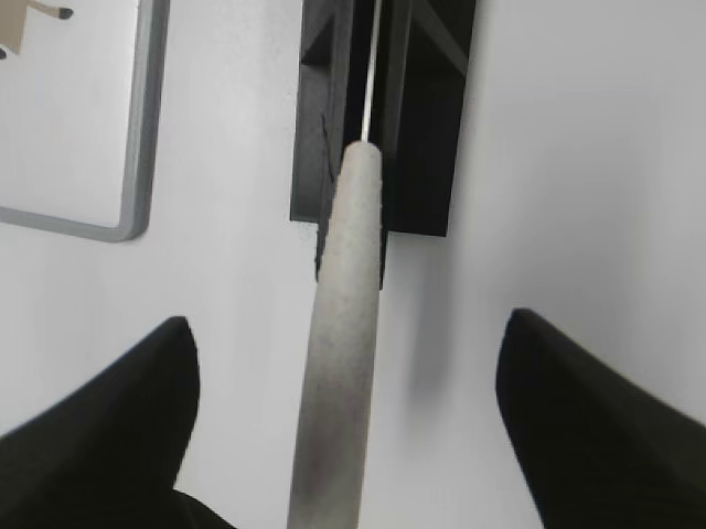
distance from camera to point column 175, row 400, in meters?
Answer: 0.107
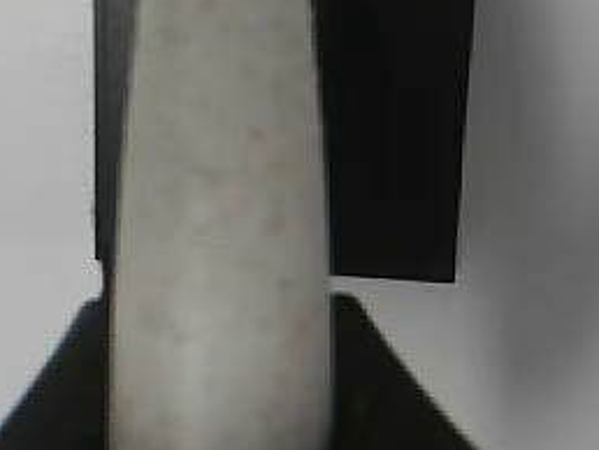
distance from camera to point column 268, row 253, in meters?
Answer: 0.088
